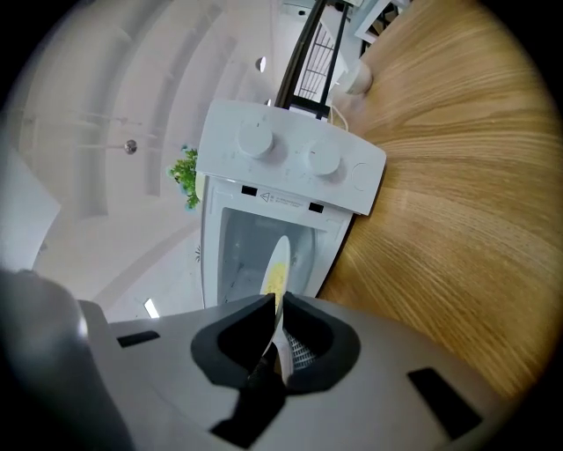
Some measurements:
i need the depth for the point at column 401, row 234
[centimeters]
12.3 centimeters
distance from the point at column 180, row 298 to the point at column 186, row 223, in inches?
105.3 inches
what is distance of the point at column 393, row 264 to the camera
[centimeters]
12.6 centimeters
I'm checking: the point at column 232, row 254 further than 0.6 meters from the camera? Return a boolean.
false
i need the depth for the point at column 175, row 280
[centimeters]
276.9 centimeters
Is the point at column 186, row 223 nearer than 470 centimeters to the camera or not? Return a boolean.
true
